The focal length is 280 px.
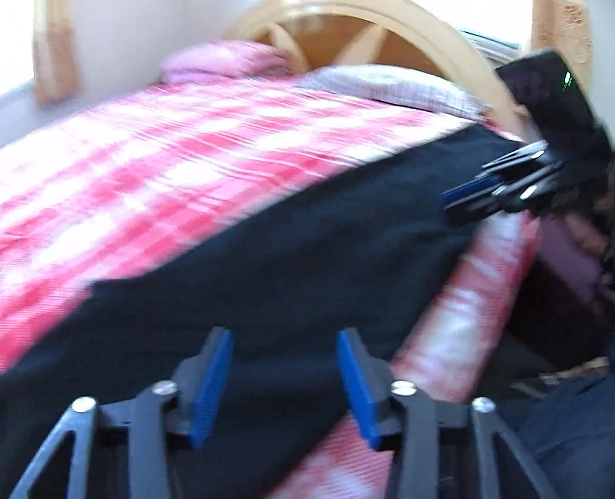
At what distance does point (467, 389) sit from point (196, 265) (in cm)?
20.6

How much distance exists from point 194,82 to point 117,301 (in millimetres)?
1342

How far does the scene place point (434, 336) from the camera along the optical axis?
177 mm

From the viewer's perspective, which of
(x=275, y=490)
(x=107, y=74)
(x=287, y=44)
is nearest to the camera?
(x=275, y=490)

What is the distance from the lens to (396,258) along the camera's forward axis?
0.700 feet

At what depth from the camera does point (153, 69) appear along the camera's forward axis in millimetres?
1668

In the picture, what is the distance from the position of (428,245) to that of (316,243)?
9.6 centimetres

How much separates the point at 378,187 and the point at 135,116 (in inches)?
28.24

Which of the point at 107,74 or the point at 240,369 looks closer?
the point at 240,369

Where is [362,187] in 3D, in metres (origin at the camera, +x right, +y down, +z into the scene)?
(0.054, -0.060, 0.268)

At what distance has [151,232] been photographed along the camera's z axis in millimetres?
230

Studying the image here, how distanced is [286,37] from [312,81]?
62.4cm

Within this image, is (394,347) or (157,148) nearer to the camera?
(394,347)

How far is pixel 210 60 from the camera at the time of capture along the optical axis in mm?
1030

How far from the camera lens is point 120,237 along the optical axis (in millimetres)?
224

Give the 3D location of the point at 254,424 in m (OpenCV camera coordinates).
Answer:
(-0.025, 0.088, 0.121)

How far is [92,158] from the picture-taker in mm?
385

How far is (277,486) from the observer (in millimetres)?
106

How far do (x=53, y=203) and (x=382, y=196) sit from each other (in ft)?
1.38

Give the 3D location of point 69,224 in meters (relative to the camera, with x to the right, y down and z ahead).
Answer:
(-0.267, -0.032, 0.234)

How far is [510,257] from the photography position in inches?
8.90

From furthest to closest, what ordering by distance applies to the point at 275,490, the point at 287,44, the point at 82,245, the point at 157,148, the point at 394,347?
the point at 287,44 → the point at 157,148 → the point at 82,245 → the point at 394,347 → the point at 275,490

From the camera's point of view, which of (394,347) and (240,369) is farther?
(394,347)
